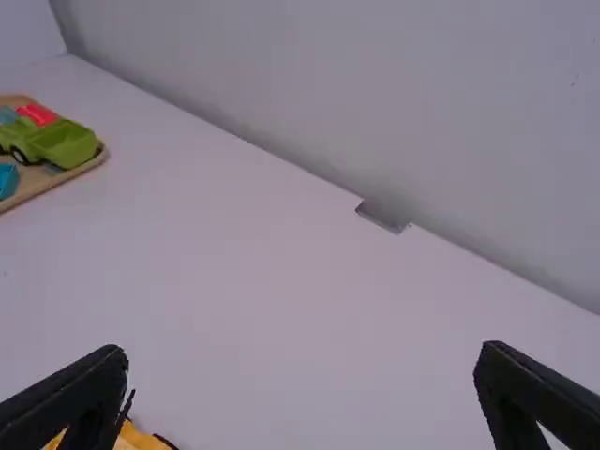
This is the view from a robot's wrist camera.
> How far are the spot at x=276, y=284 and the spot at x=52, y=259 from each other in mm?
approx. 242mm
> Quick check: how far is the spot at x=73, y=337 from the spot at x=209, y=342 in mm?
approx. 123mm
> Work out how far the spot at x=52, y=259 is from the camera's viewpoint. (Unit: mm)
approx. 390mm
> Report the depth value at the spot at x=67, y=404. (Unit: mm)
approx. 71mm
